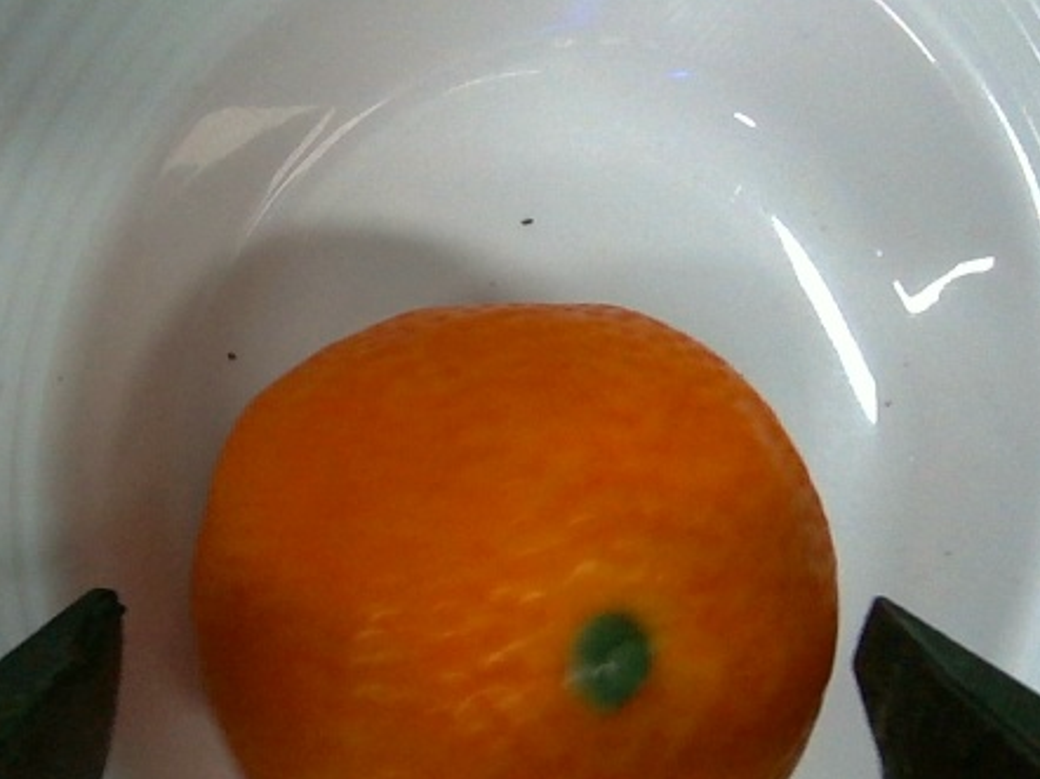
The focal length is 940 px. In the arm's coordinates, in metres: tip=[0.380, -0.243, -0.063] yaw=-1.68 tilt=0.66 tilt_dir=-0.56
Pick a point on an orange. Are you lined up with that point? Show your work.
Orange: pixel (514, 580)
Where the gripper would land if it went straight down: (489, 629)
Gap right in the picture ≈ -0.007 m (measured parallel to the ground, though from here the point appears right of the landing spot)
Gap up in the picture ≈ 0.006 m
Picture right, in the arm's axes = (cos(yaw), sin(yaw)) = (cos(-1.68), sin(-1.68)) = (-0.109, -0.994)
Picture up, in the arm's axes = (-sin(yaw), cos(yaw)) = (0.994, -0.109)
Move = gap right × picture right + gap up × picture up = -0.007 × (-0.109, -0.994) + 0.006 × (0.994, -0.109) = (0.007, 0.006) m
Goal = tip + move = (0.380, -0.243) + (0.007, 0.006) = (0.387, -0.237) m
Distance to move = √(0.007² + 0.006²) = 0.009 m
Lined up (within 0.02 m)? 0.009 < 0.02, so yes
